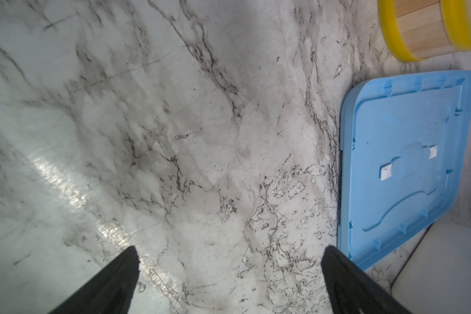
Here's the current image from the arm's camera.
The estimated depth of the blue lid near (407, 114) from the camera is 275 mm.
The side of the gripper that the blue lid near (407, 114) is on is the right.
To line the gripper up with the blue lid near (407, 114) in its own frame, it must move 8 mm up.
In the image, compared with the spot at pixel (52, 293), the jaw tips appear higher.
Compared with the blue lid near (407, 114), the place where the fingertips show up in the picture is lower.
